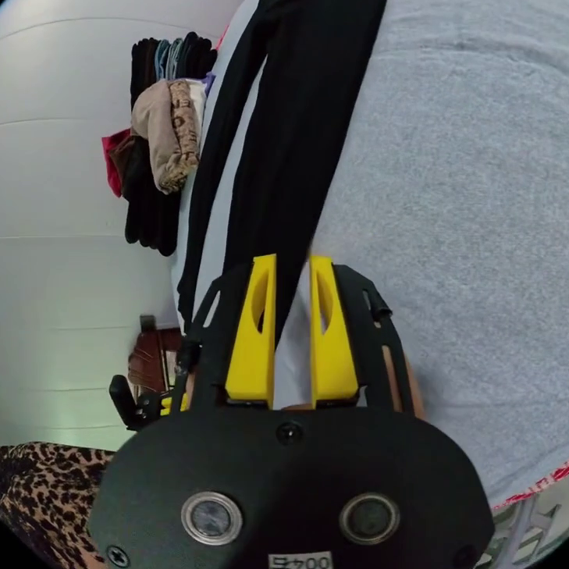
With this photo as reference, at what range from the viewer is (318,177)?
0.637ft

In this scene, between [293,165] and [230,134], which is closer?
[293,165]

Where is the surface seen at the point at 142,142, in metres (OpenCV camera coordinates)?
(-0.565, -0.537, 0.630)

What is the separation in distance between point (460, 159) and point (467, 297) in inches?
3.48

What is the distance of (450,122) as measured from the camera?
0.303ft

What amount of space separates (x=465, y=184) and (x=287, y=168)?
0.591ft

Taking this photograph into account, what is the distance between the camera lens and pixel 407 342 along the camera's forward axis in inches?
5.52

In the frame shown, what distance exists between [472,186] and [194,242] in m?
0.59

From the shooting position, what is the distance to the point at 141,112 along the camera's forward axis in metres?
0.49

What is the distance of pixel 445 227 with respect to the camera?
0.11 metres

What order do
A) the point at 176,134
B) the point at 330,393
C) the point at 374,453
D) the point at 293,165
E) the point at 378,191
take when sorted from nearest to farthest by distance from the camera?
1. the point at 374,453
2. the point at 330,393
3. the point at 378,191
4. the point at 293,165
5. the point at 176,134

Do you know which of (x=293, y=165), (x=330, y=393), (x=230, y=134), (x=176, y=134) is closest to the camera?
(x=330, y=393)

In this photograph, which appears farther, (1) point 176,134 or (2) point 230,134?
(1) point 176,134

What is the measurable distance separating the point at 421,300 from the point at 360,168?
0.383ft

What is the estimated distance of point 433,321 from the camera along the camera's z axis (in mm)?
124

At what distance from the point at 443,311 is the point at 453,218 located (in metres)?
0.06

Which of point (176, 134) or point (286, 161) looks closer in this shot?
point (286, 161)

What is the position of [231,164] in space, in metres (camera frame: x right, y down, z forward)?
(-0.103, -0.225, 0.365)

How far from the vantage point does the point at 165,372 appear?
1507 mm

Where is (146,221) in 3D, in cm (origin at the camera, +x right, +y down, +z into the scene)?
(-56.4, -24.5, 75.8)

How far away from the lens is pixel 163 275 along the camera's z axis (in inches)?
54.52

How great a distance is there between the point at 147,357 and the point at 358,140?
1.92m

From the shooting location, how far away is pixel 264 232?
265 mm
